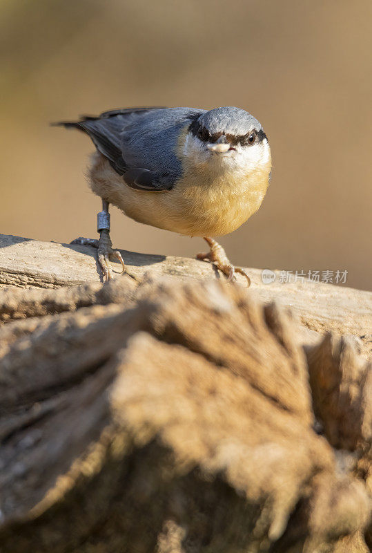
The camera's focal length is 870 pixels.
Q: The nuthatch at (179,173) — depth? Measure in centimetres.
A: Approximately 38 centimetres.
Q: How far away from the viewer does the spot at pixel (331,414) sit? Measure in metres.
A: Somewhere near 0.23 metres.
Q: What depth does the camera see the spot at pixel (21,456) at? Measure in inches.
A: I'd say 8 inches.
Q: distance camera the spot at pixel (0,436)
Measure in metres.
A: Estimated at 0.22 metres.
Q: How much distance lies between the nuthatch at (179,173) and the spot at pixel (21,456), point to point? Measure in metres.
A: Roughly 0.19 metres in a straight line.
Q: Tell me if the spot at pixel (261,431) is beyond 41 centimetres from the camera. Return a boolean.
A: false
